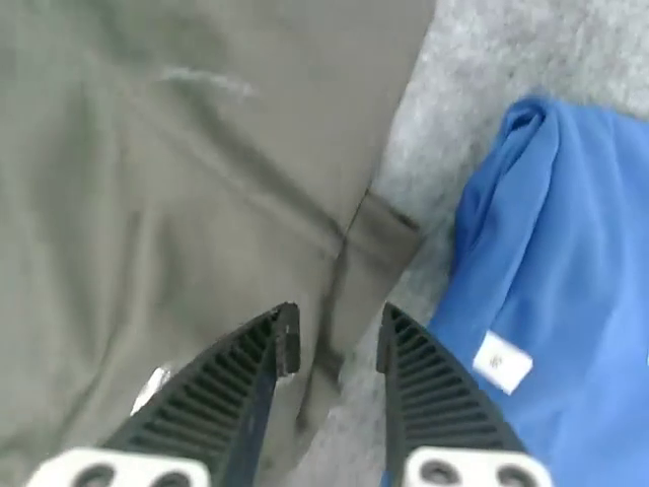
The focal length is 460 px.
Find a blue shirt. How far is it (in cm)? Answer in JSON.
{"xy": [548, 253], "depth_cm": 15.1}
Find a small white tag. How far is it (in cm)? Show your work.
Location: (500, 361)
Endpoints: (479, 349), (522, 378)
Size in the image = √((522 − 479)² + (378 − 349)²) = 52 px
Actual size ≈ 1.9 cm
Depth = focal length × actual size ÷ size in the image = 460 × 1.9 ÷ 52 = 16.8 cm
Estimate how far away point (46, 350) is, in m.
0.173
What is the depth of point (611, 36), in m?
0.171
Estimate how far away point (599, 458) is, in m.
0.181
